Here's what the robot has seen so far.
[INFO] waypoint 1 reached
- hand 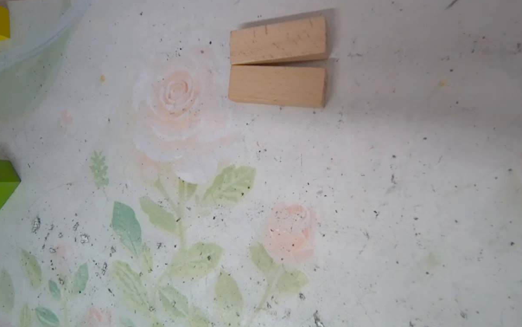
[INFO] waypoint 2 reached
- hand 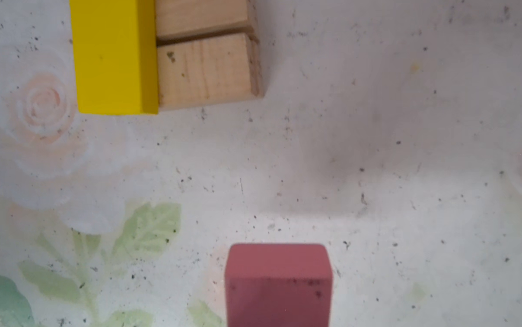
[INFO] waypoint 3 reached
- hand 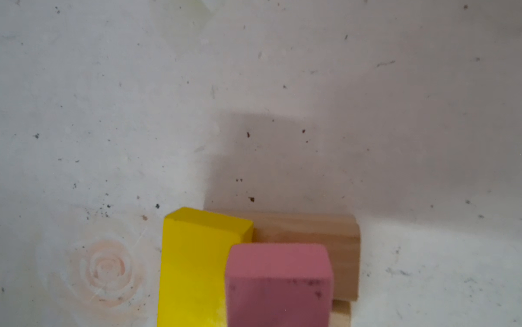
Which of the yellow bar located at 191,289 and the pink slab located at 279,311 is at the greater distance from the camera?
The yellow bar
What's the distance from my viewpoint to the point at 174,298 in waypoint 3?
4.3 in
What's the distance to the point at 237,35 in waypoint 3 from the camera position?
5.3 in
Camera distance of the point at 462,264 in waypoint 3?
4.7 in
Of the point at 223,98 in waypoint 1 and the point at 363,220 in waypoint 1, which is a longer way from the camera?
The point at 223,98 in waypoint 1
